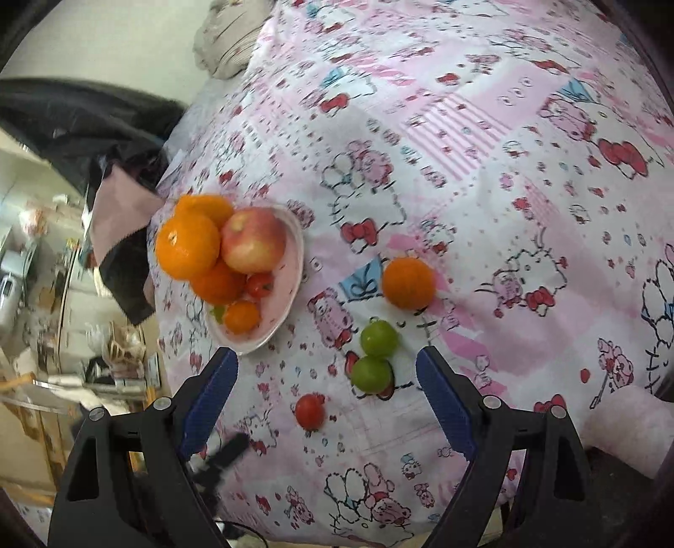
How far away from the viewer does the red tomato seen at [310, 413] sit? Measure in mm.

Looks like 225 millimetres.

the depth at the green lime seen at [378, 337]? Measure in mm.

That's 204 millimetres.

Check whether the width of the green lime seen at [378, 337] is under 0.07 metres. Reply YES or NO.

YES

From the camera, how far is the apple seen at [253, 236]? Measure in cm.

27.5 centimetres.

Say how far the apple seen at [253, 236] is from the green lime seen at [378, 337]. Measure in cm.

Straight line: 17.0 centimetres.

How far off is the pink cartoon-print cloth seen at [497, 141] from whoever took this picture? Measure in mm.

About 176 millimetres.

